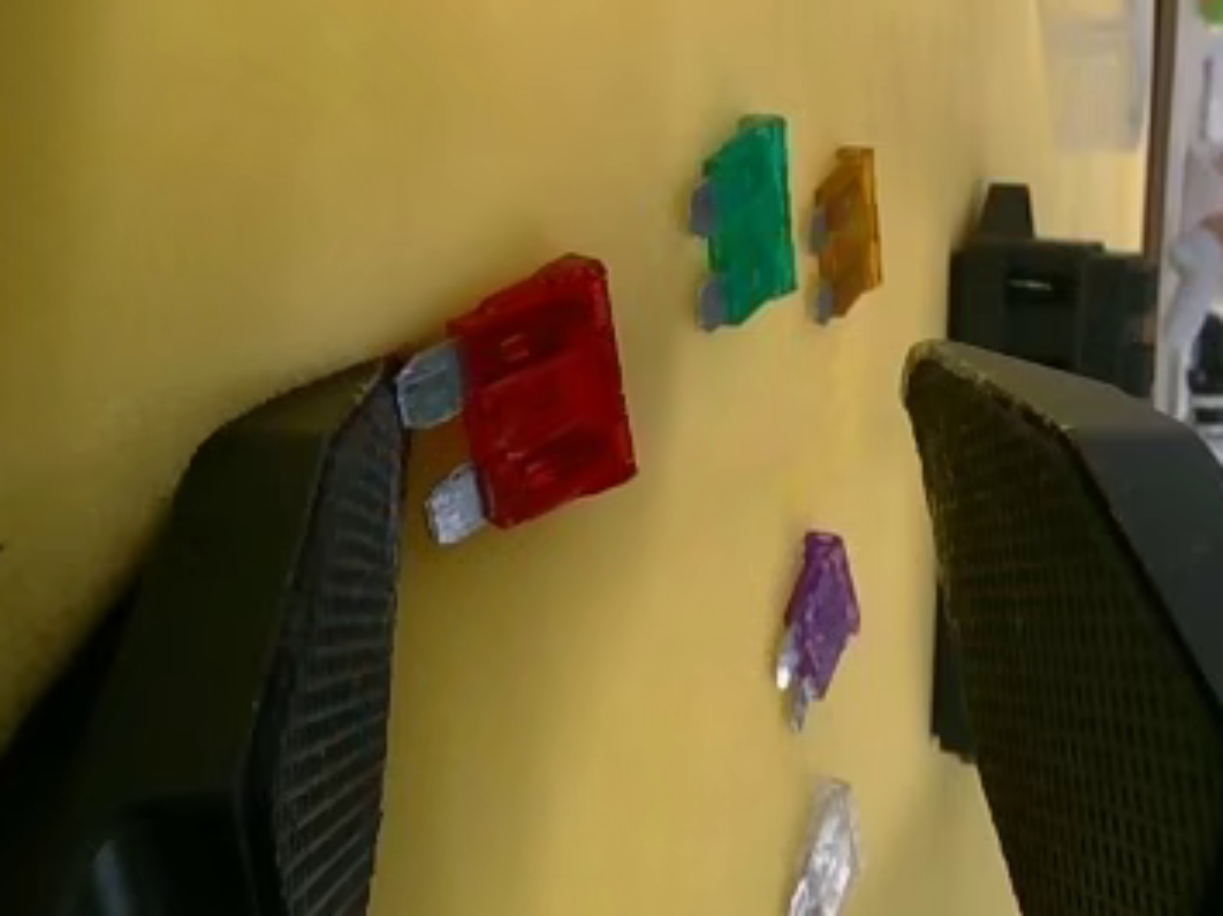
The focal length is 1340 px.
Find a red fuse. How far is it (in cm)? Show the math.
Pixel: (537, 395)
Edge pixels: (491, 299), (546, 509)
Span in the image = sqrt((546 - 491)^2 + (509 - 299)^2) = 217 px
Actual span ≈ 1.7 cm
Distance from the camera = focal length * actual span / span in the image = 1340 * 1.7 / 217 = 10.5 cm
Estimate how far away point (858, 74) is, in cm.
18.8
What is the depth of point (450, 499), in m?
0.097
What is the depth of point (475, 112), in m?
0.099
